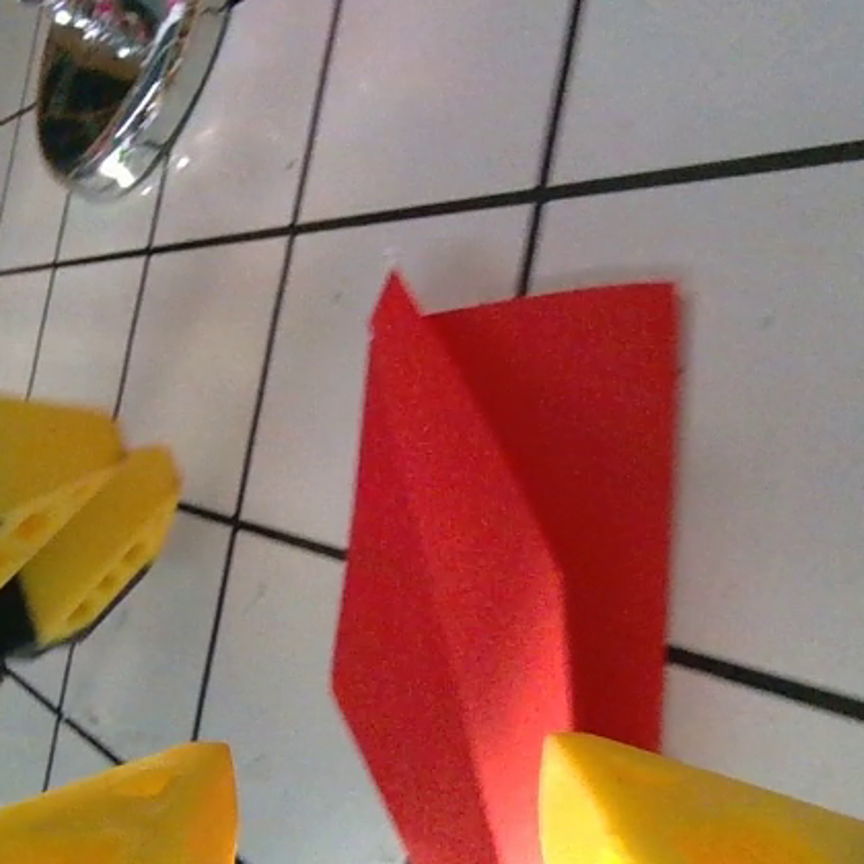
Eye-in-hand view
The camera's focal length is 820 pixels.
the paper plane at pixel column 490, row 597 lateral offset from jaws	Right: 0.026 m.
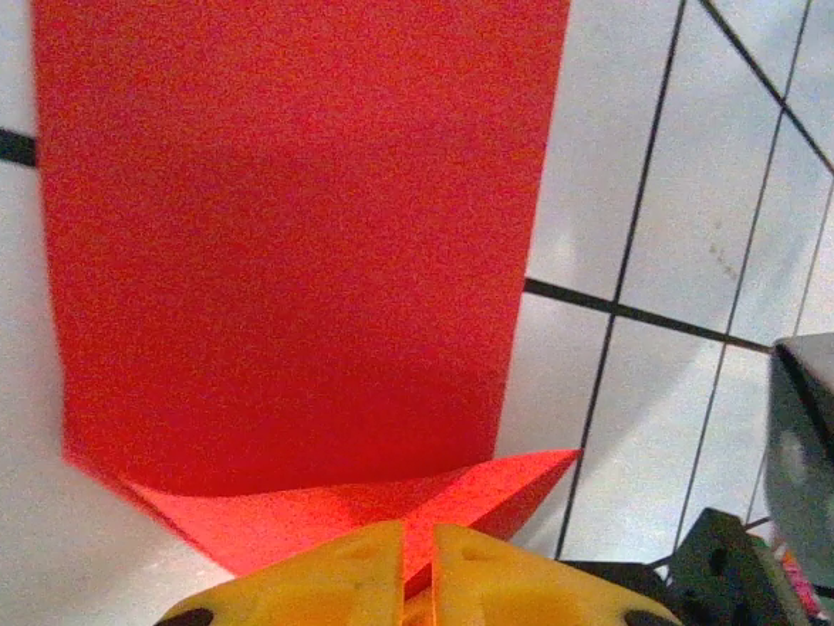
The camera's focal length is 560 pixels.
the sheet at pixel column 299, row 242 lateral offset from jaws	Left: 0.021 m.
